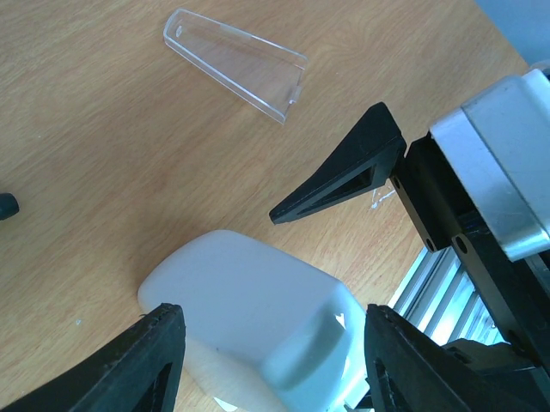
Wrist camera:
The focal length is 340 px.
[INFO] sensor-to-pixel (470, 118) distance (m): 0.083
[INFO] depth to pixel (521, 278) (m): 0.123
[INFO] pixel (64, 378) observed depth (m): 0.058
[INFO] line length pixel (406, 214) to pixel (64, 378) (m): 0.363
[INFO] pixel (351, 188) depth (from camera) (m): 0.192
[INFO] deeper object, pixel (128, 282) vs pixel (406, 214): pixel (406, 214)
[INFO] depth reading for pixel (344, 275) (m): 0.328
